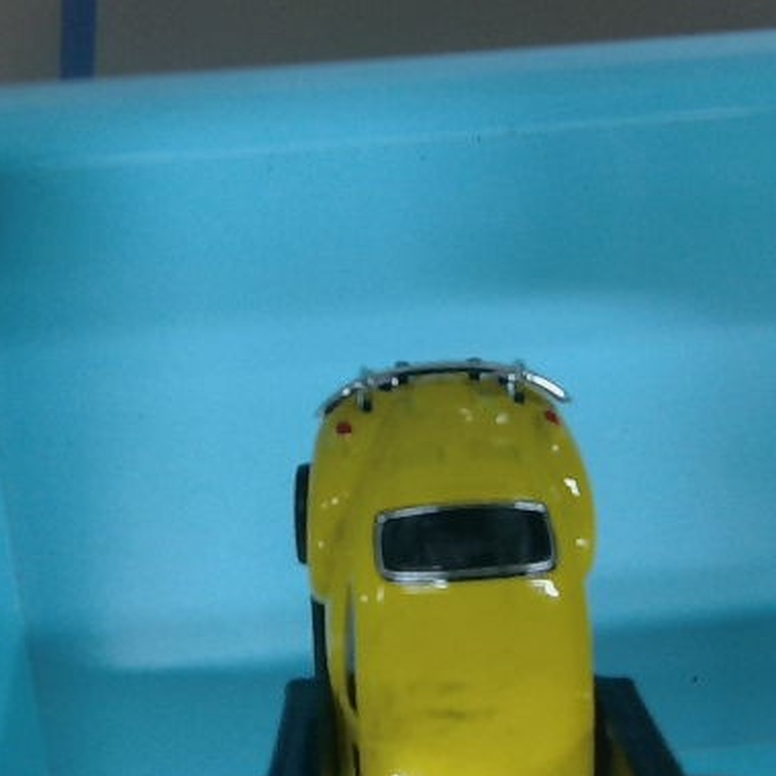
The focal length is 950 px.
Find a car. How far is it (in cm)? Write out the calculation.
Pixel: (440, 499)
Endpoints: (320, 622), (587, 620)
Span in pixels = sqrt((587 - 320)^2 + (622 - 620)^2) = 267 px
Real span ≈ 4.0 cm
Depth = focal length * real span / span in pixels = 950 * 4.0 / 267 = 14.2 cm
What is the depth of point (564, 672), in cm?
13.6
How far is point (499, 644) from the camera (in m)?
0.14
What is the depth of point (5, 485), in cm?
29.8
